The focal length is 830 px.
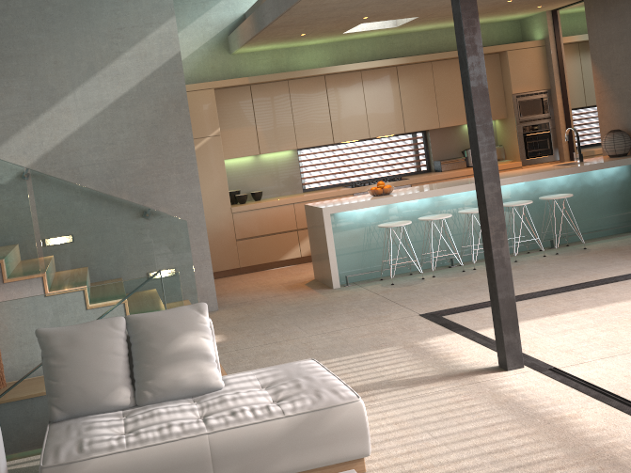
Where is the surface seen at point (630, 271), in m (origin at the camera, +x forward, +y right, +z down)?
(8.11, 2.99, 0.32)

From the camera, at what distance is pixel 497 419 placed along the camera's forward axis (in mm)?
4793

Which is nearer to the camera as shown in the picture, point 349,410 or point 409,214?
point 349,410

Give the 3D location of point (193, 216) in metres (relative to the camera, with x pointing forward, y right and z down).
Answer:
(8.72, -1.29, -0.21)

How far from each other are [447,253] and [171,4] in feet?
13.7

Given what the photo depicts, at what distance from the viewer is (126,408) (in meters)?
4.58

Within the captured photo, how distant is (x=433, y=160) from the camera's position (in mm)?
12219

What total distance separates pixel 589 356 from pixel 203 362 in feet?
8.88

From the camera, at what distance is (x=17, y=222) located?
23.0 feet

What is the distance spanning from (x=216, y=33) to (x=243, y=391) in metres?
7.65

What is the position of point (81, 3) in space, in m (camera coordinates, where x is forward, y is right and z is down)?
(8.23, -2.39, -2.38)

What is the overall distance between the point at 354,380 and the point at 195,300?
7.07 feet

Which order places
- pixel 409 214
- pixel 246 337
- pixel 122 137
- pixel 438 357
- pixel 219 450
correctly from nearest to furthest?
pixel 219 450
pixel 438 357
pixel 246 337
pixel 122 137
pixel 409 214

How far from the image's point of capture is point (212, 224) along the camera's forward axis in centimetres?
1084

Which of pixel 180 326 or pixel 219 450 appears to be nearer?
pixel 219 450

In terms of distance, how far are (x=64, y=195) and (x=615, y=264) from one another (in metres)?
5.38

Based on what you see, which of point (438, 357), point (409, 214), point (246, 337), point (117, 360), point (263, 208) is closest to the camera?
point (117, 360)

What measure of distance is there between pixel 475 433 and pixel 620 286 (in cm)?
360

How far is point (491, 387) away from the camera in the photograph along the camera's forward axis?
5.33 metres

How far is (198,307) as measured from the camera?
4.73 m

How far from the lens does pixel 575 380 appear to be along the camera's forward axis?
5.27m

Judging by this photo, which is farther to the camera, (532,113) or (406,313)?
(532,113)

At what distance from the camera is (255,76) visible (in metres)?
10.8
